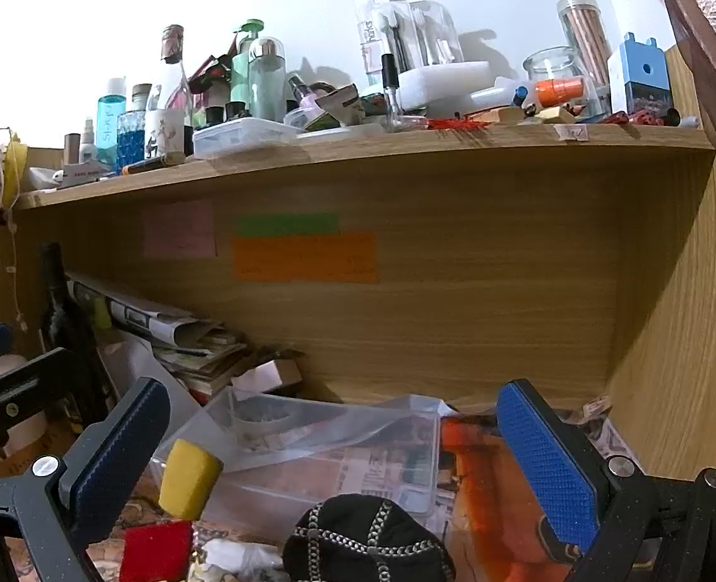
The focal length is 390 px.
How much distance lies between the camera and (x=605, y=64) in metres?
0.302

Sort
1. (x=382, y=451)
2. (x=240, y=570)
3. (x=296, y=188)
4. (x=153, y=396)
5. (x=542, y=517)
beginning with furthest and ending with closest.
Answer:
1. (x=296, y=188)
2. (x=382, y=451)
3. (x=542, y=517)
4. (x=240, y=570)
5. (x=153, y=396)

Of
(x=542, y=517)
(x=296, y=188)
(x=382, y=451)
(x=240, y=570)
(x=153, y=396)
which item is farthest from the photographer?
(x=296, y=188)

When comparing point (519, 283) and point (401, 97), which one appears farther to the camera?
point (519, 283)

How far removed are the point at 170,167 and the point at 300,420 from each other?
327 millimetres

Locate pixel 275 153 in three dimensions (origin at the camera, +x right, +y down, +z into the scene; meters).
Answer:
(-0.060, -0.101, 0.267)

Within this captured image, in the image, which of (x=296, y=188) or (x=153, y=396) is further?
(x=296, y=188)

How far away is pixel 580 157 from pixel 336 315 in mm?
357

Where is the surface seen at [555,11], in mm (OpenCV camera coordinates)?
(271, -365, 369)

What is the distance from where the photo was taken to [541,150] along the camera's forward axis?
0.247 m

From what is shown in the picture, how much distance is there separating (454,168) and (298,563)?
38.1cm

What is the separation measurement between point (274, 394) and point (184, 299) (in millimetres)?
220

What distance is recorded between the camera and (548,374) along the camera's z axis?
46.3cm

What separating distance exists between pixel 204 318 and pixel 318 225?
230mm

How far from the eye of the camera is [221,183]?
34.5 cm

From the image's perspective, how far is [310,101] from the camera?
0.374m

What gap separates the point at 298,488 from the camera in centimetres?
38.3

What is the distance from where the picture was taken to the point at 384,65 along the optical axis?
0.247 metres

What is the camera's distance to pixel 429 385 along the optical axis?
0.508 meters

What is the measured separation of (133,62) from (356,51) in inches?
16.51

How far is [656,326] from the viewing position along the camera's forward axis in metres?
0.307

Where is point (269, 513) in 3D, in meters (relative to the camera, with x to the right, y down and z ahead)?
(-0.073, 0.193, 0.290)
